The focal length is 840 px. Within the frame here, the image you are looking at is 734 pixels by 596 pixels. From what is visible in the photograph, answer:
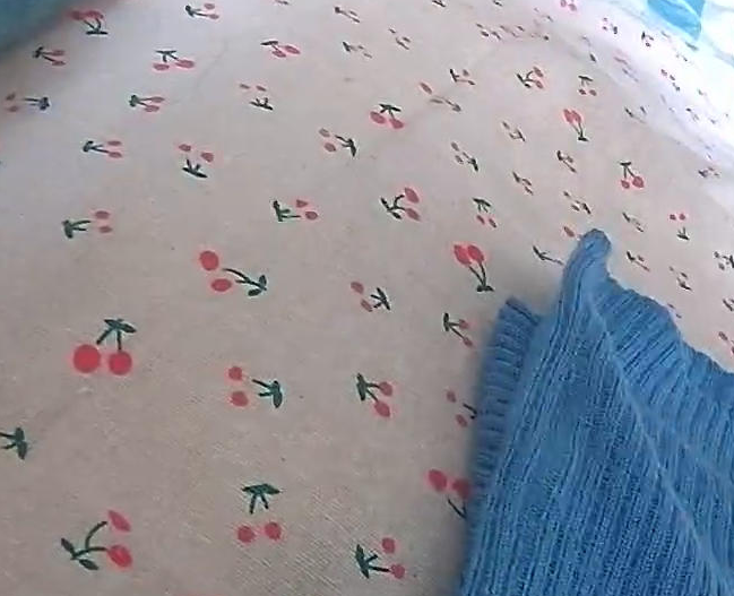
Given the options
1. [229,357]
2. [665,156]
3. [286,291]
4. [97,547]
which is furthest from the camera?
[665,156]

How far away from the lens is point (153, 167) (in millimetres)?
222

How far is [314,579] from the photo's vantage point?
164mm

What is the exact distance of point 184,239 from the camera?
20.9cm

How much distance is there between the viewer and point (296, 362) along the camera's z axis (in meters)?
0.201

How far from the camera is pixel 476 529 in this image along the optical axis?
0.183 meters

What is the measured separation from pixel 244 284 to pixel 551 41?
0.999 feet

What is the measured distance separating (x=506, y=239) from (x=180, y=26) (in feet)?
0.444

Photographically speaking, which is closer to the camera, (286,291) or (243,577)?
(243,577)

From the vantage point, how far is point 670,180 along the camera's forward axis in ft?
1.292

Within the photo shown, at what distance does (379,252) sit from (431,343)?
0.031 m

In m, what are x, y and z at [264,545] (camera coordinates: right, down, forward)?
(-0.021, 0.049, 0.163)

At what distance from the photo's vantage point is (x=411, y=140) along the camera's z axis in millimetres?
290

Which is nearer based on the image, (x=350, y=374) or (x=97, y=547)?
(x=97, y=547)

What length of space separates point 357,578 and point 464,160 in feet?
0.589

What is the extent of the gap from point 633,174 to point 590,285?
0.479 ft

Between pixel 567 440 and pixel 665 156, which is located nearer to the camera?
pixel 567 440

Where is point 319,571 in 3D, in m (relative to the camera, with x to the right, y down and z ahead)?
(-0.010, 0.056, 0.166)

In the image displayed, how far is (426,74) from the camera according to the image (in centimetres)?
33.4

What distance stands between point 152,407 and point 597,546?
106 millimetres

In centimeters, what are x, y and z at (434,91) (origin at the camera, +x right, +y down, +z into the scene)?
(2.6, -8.3, 33.0)

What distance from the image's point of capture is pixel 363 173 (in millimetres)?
263

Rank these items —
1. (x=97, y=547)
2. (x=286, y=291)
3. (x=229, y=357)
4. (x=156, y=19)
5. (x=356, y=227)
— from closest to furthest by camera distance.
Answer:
(x=97, y=547) → (x=229, y=357) → (x=286, y=291) → (x=356, y=227) → (x=156, y=19)
